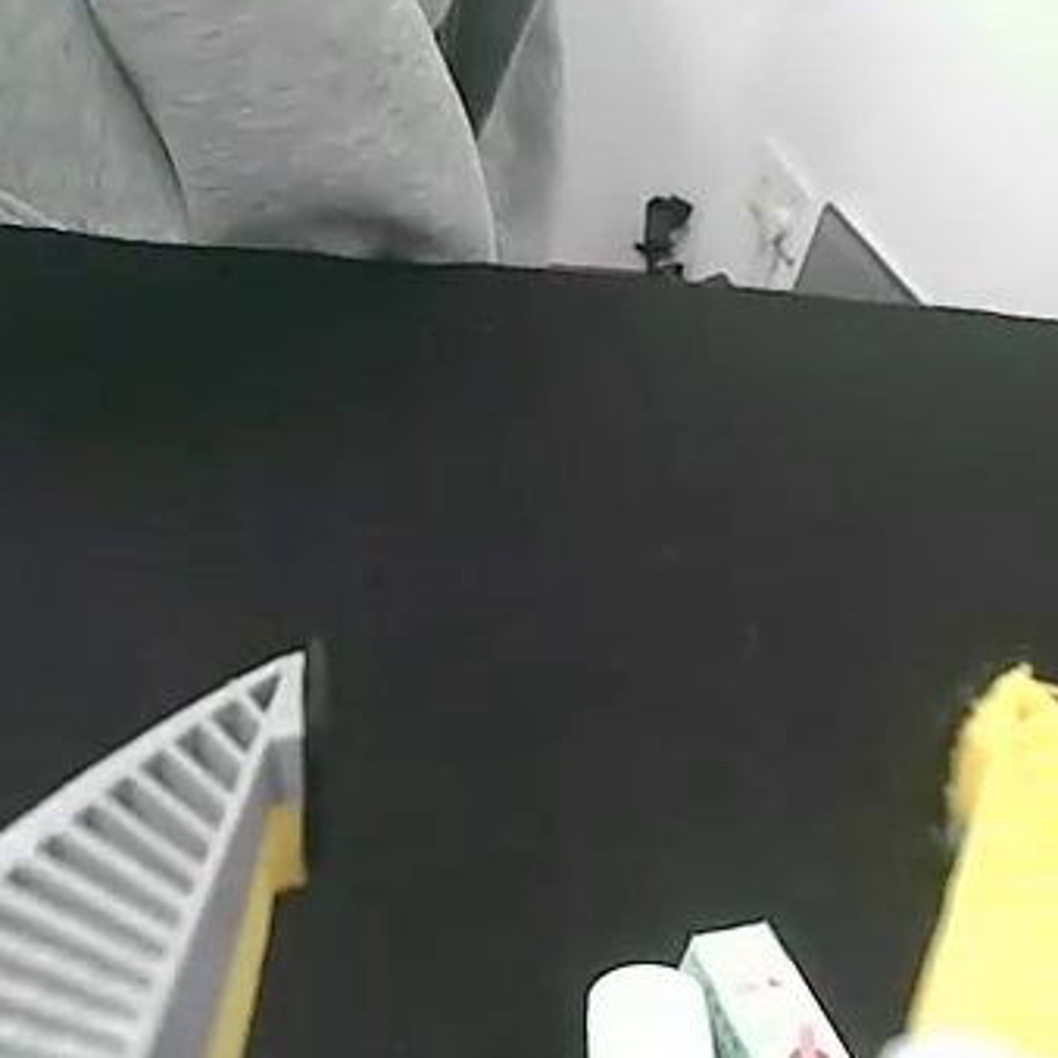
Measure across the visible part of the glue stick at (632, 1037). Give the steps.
Actual span ≈ 1.9 cm
Endpoints: (588, 1037), (713, 1037)
Span in the image = 713 - 588 = 125 px
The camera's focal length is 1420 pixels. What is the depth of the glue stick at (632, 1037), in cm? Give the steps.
Depth = focal length · actual span / span in the image = 1420 · 1.9 / 125 = 21.6 cm
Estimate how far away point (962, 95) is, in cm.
112.7
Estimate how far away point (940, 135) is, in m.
1.15
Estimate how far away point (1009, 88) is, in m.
1.07
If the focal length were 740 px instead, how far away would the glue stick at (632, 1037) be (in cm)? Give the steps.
Depth = focal length · actual span / span in the image = 740 · 1.9 / 125 = 11.2 cm
